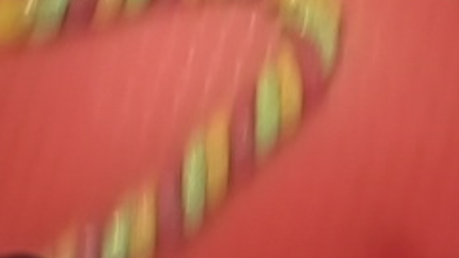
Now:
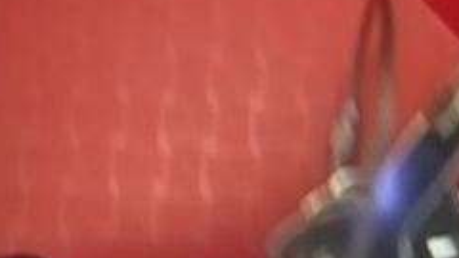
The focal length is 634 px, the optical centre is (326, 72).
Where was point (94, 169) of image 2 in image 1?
out of view
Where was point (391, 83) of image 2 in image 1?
out of view
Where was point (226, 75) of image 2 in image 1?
out of view
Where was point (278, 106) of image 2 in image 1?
out of view
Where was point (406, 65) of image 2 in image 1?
out of view
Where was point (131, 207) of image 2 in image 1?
out of view
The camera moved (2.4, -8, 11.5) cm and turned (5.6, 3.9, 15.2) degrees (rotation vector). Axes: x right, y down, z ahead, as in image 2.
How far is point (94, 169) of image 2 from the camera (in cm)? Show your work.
In image 1: out of view, so can't triangulate
Estimated depth: about 11.1 cm
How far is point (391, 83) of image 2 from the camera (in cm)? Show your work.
In image 1: out of view, so can't triangulate
Estimated depth: about 11.7 cm
